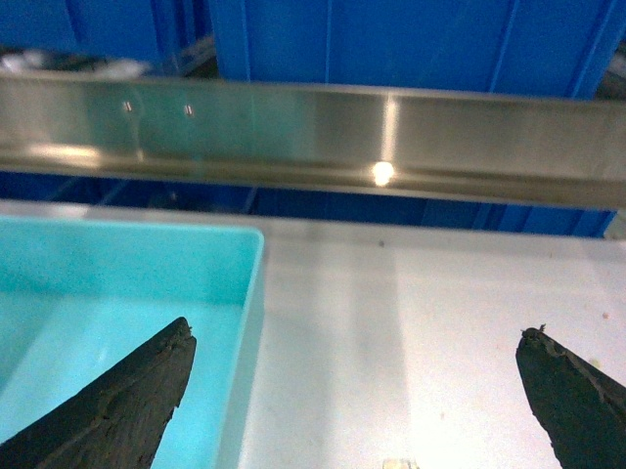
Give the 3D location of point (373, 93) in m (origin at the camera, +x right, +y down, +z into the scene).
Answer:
(0.045, -0.125, 0.331)

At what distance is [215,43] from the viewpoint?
330 millimetres

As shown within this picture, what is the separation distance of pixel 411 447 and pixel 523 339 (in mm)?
233

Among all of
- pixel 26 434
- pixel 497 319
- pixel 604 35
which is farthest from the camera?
pixel 497 319

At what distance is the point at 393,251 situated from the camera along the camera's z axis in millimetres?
449

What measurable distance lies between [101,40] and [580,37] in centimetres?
50.7

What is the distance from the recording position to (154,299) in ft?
1.248

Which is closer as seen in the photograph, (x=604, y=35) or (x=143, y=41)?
(x=604, y=35)

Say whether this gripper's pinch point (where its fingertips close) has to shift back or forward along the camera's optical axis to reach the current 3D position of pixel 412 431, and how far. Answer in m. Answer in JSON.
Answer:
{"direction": "forward", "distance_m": 0.204}

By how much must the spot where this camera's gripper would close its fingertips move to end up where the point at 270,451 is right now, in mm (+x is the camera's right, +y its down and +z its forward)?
(-46, 134, 190)

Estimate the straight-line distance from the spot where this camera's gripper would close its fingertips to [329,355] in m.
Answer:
0.264

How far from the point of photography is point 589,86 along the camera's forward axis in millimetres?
320

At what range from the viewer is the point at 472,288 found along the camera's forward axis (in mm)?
413

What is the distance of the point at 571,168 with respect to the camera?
0.364 metres

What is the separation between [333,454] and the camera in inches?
11.43

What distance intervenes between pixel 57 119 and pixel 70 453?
40.3 centimetres

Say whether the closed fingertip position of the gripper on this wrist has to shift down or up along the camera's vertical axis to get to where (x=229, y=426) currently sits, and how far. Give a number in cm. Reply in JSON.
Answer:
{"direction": "down", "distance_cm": 8.9}

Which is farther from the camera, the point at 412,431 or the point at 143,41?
the point at 143,41

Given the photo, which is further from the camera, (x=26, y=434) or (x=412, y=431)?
(x=412, y=431)

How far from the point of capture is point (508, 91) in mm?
332

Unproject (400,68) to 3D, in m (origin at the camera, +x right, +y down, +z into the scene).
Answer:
(0.067, -0.144, 0.327)

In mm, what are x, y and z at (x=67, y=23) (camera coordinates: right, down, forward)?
(-300, -259, 467)

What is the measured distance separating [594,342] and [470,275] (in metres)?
0.126

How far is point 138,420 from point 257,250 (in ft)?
0.748

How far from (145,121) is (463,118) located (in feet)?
0.942

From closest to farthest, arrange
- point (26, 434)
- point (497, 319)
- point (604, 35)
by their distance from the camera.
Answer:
point (26, 434) < point (604, 35) < point (497, 319)

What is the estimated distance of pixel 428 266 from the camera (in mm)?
435
